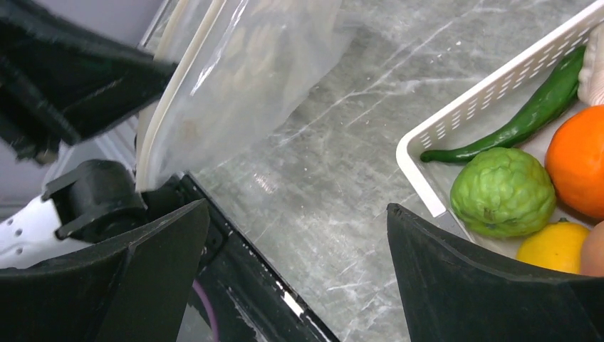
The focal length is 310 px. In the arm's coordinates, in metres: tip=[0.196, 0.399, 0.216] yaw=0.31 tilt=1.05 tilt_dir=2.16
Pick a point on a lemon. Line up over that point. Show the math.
Lemon: at (552, 246)
Where the gripper would land: (385, 206)
Gap right in the image ≈ 0.133 m
Gap up in the image ≈ -0.030 m
Image right, in the arm's axes = (cos(yaw), sin(yaw)) = (cos(0.31), sin(0.31)) = (0.952, 0.305)
Image up, in the arm's axes = (-sin(yaw), cos(yaw)) = (-0.305, 0.952)
Move = gap right × image right + gap up × image up = 0.133 × (0.952, 0.305) + (-0.030) × (-0.305, 0.952) = (0.136, 0.012) m
Target = tip + move = (0.196, 0.399) + (0.136, 0.012) = (0.332, 0.411) m
Distance to move = √(0.136² + 0.012²) = 0.137 m
Lined up before moving (within 0.02 m)? 0.137 ≥ 0.02, so no
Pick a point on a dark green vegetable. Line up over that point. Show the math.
Dark green vegetable: at (527, 114)
Where the gripper would land: (385, 206)
Gap right in the image ≈ 0.127 m
Gap up in the image ≈ 0.076 m
Image right, in the arm's axes = (cos(yaw), sin(yaw)) = (cos(0.31), sin(0.31)) = (0.952, 0.305)
Image up, in the arm's axes = (-sin(yaw), cos(yaw)) = (-0.305, 0.952)
Move = gap right × image right + gap up × image up = 0.127 × (0.952, 0.305) + 0.076 × (-0.305, 0.952) = (0.098, 0.111) m
Target = tip + move = (0.196, 0.399) + (0.098, 0.111) = (0.294, 0.510) m
Distance to move = √(0.098² + 0.111²) = 0.148 m
Lined up before moving (within 0.02 m)? 0.148 ≥ 0.02, so no
